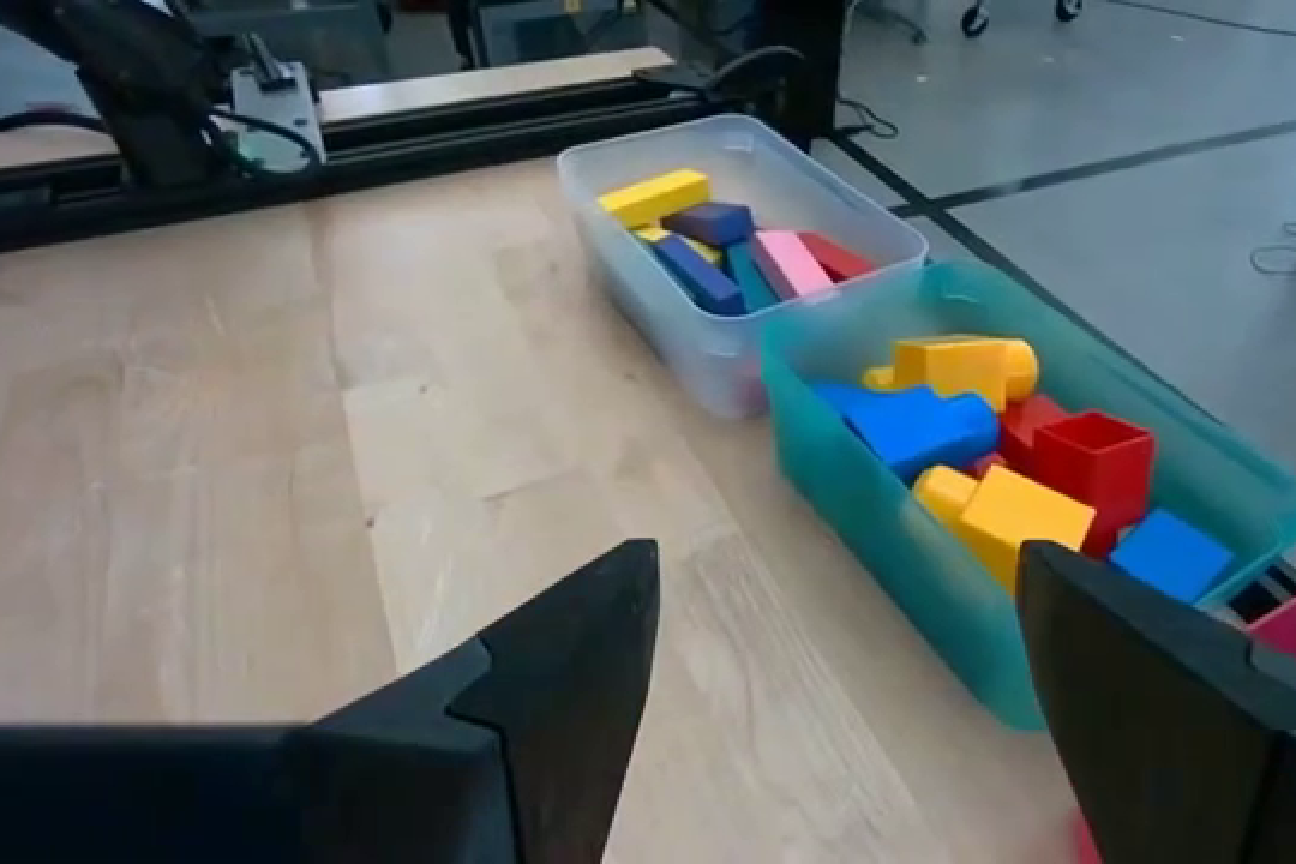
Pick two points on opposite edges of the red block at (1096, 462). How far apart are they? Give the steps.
Real size ≈ 4.5 cm
Opposite edges: (1066, 420), (1137, 520)
Size in the image = √((1137 − 1066)² + (520 − 420)²) = 123 px
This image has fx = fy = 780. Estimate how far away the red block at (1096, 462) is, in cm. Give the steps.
Distance = focal length × real size ÷ size in the image = 780 × 4.5 ÷ 123 = 28.5 cm
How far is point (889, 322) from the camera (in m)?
0.36
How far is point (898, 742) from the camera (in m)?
0.27
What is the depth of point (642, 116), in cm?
58.5
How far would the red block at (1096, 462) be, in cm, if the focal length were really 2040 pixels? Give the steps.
Distance = focal length × real size ÷ size in the image = 2040 × 4.5 ÷ 123 = 74.6 cm
